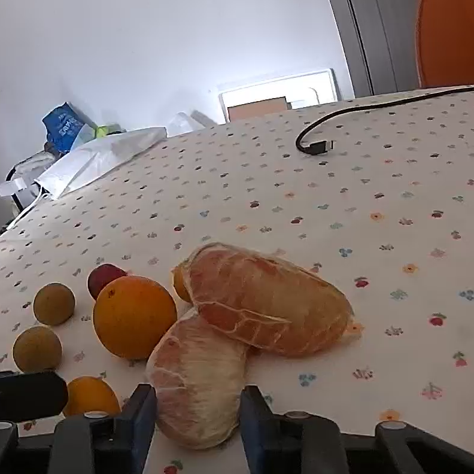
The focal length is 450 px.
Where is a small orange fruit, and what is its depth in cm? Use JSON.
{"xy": [136, 310], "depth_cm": 20.3}
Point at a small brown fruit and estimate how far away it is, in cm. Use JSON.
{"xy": [53, 305], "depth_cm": 26.4}
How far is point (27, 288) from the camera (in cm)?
33.2
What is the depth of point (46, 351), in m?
0.228
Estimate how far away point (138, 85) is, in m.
1.742
